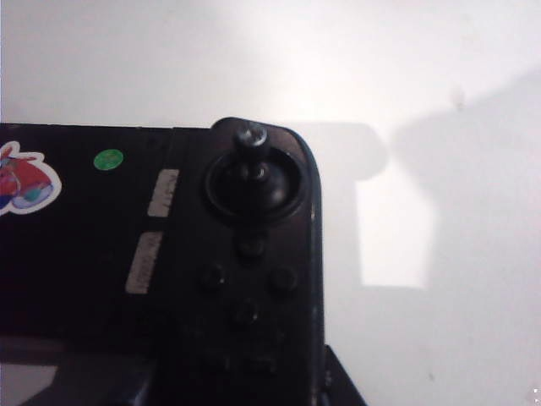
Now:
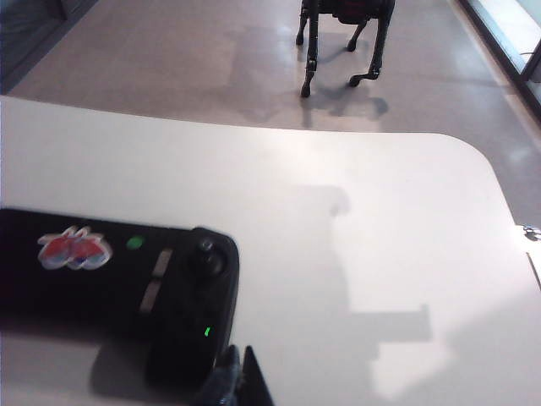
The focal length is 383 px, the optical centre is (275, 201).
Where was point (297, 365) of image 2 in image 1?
[453, 371]
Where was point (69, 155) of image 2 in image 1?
[8, 45]
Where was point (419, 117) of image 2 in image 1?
hidden
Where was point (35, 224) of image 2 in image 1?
out of view
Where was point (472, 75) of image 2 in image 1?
out of view
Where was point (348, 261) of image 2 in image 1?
[497, 171]
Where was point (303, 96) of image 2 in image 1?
hidden
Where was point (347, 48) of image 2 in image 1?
out of view
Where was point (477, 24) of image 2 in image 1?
out of view
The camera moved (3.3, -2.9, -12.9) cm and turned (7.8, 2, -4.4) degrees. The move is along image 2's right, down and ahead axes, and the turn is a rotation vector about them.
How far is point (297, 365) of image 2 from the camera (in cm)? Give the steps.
In image 1: (453, 371)
Lens distortion: small
Without the rotation = (453, 371) rotated by (-7.8, -2, 4.4) degrees = (433, 448)
Shift in x = 433 - 297 = 136 px
Pixels from centre = 433 - 275 = 158 px
Depth = (focal length * move right - pixels from centre * move ahead) / shift = (383 * 3.3 - 158 * (-12.9)) / 136 = (1263.9 - (-2038.2)) / 136 = 3302.1 / 136 = 24.3 cm
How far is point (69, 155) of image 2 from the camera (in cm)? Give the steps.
In image 1: (8, 45)
Lens distortion: small
Without the rotation = (8, 45) rotated by (-7.8, -2, 4.4) degrees = (12, 80)
Shift in y = 80 - 155 = -75 px
Pixels from centre = 80 - 201 = -121 px
Depth = (focal length * move down - pixels from centre * move ahead) / shift = (383 * (-2.9) - (-121) * (-12.9)) / (-75) = (-1110.7 - 1560.9) / (-75) = -2671.6 / (-75) = 35.6 cm
